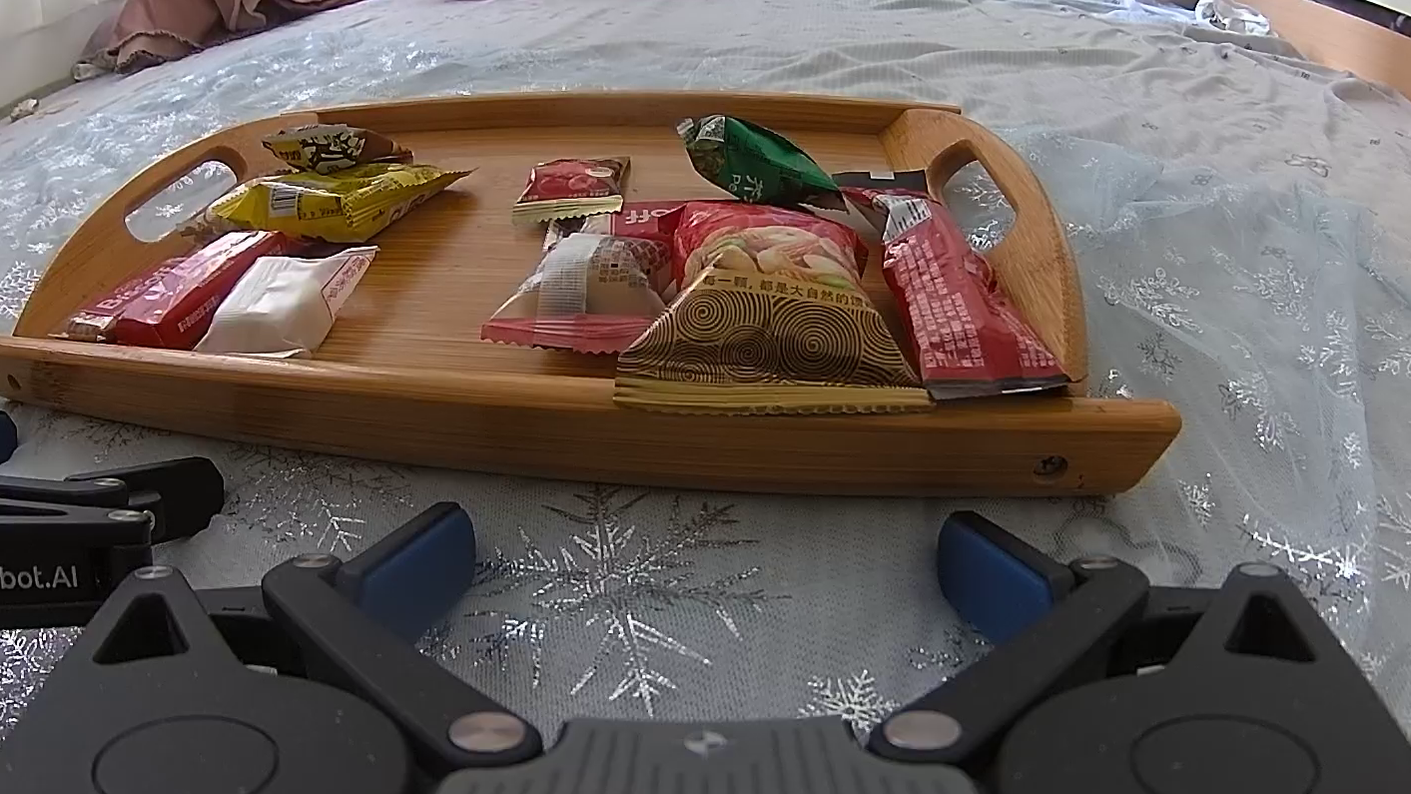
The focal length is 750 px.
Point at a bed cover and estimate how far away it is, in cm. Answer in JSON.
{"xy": [1318, 340], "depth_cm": 19.8}
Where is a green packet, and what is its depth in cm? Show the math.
Pixel: (747, 160)
Edge pixels: (677, 125), (845, 209)
Size in the image = sqrt((845 - 677)^2 + (209 - 125)^2) = 188 px
Physical size ≈ 6.5 cm
Depth = focal length * physical size / size in the image = 750 * 6.5 / 188 = 25.9 cm
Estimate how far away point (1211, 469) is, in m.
0.153
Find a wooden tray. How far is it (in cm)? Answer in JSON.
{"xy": [403, 381], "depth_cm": 15.4}
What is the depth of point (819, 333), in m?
0.154
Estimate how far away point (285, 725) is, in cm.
5.2
